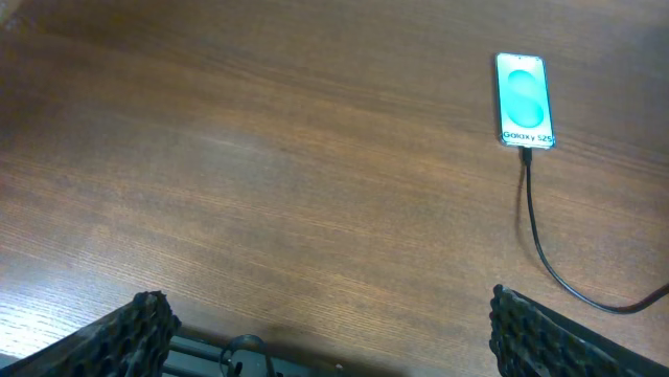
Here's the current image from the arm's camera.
breadth of the phone: 0.071m.
the phone z distance from camera: 0.453m.
